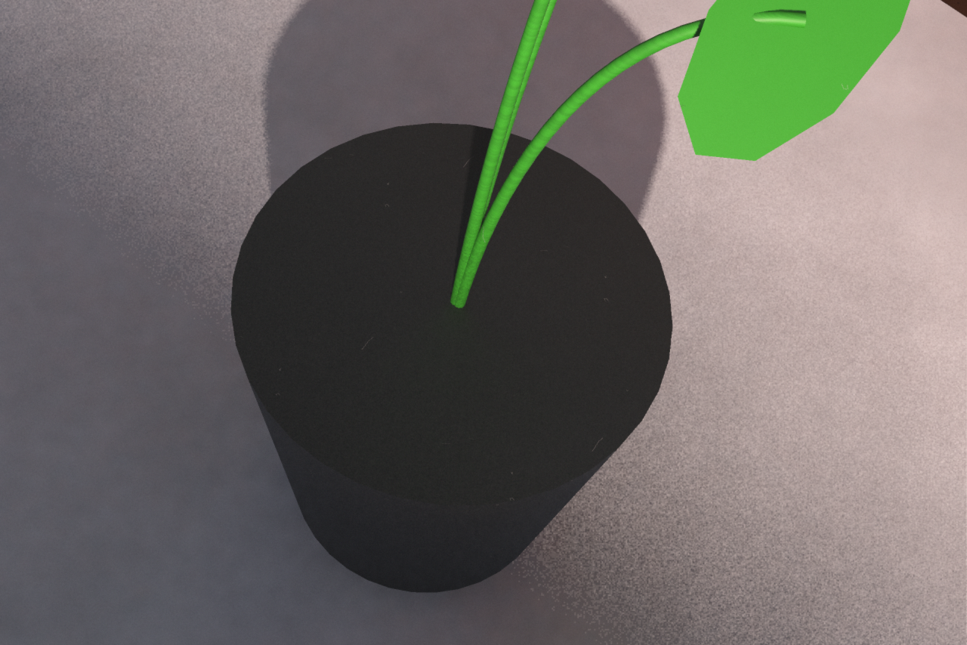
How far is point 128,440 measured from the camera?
65.9 cm

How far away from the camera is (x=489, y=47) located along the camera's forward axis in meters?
0.775

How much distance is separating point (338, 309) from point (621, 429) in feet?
0.322

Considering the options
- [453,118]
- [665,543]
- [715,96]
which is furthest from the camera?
[453,118]

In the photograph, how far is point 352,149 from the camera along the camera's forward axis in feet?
1.905

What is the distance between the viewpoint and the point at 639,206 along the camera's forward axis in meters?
0.740

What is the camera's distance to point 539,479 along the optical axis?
526 mm

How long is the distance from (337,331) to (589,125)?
25.1cm

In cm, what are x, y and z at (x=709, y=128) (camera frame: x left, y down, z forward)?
(-5.6, -4.8, 42.2)

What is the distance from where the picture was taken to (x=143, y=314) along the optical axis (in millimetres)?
687

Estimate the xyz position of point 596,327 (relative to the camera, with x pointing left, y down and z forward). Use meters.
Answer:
(-0.037, 0.002, 0.556)

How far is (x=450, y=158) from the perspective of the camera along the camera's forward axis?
1.914 feet

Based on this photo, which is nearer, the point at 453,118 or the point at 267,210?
the point at 267,210

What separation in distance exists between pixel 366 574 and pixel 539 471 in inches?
5.11

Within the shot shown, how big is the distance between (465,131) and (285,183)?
6.6 cm

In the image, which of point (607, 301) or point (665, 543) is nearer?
point (607, 301)

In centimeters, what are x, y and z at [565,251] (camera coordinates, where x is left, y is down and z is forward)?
(-2.7, -2.4, 56.9)

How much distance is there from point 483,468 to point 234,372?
0.601 feet

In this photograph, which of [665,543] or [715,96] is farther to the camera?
[665,543]

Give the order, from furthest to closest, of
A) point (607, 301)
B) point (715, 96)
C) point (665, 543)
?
point (665, 543), point (607, 301), point (715, 96)

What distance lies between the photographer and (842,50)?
42.7 cm

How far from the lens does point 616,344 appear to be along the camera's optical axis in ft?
1.817

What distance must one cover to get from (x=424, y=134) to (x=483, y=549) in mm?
143
